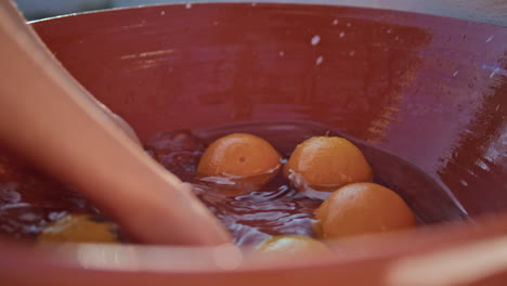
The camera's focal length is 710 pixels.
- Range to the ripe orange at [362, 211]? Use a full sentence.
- In this image, the depth of the ripe orange at [362, 211] is roughly 535 millimetres.
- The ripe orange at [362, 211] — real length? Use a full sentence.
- Tip to tip, the ripe orange at [362, 211] measures about 71 millimetres.
